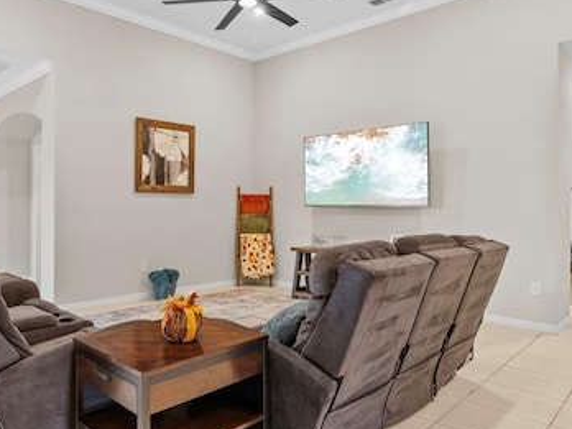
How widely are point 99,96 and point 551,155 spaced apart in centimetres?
466

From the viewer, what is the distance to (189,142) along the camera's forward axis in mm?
6028

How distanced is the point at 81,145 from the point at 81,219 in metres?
0.82

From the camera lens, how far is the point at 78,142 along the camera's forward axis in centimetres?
482

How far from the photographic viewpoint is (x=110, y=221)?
5.17 metres

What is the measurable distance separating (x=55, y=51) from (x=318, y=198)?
3.60m

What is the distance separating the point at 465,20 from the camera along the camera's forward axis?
526 cm

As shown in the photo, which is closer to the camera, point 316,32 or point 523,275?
point 523,275

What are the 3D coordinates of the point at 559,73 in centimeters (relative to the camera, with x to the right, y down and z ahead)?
(252, -134, 481)

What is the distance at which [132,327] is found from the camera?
213 centimetres

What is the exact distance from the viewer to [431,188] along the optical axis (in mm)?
5522

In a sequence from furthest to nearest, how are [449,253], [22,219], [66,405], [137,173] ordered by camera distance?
[22,219], [137,173], [449,253], [66,405]

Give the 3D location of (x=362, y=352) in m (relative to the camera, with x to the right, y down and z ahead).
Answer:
(0.30, 0.58, 2.03)

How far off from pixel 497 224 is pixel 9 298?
4.58m

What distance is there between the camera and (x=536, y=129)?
4888 millimetres

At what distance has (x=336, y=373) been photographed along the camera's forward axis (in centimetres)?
195

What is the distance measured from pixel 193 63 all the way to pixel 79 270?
122 inches

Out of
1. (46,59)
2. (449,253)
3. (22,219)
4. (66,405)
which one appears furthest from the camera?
(22,219)

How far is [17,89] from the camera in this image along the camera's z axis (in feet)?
17.9

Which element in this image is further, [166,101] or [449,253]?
[166,101]

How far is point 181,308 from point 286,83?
534 cm

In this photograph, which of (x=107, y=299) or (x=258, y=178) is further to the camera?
(x=258, y=178)

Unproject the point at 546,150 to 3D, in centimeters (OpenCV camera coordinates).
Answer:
(242, -61, 485)
